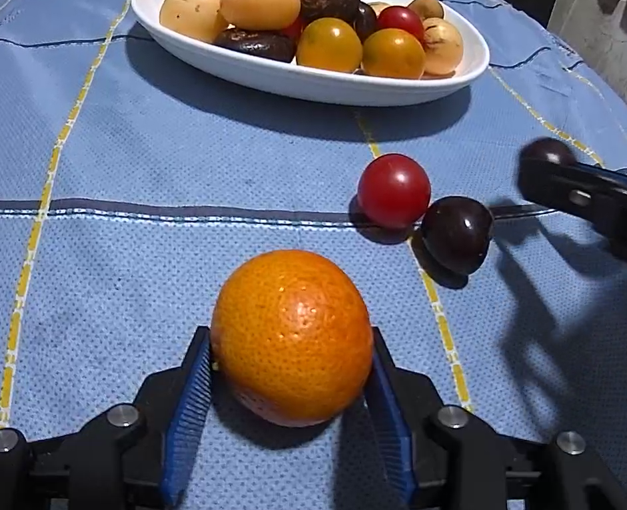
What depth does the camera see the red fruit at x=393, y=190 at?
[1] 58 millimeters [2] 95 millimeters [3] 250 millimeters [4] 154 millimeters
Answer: [4] 154 millimeters
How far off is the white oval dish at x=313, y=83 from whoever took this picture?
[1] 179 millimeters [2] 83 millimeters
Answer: [1] 179 millimeters
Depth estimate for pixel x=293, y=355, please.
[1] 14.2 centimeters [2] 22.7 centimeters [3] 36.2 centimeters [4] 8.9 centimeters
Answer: [4] 8.9 centimeters
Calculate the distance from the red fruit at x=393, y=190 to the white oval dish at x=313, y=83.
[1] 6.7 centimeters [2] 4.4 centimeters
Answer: [1] 6.7 centimeters
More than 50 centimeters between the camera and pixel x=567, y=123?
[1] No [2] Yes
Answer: [1] No
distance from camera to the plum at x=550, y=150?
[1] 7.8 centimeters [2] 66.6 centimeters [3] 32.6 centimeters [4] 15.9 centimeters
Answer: [4] 15.9 centimeters
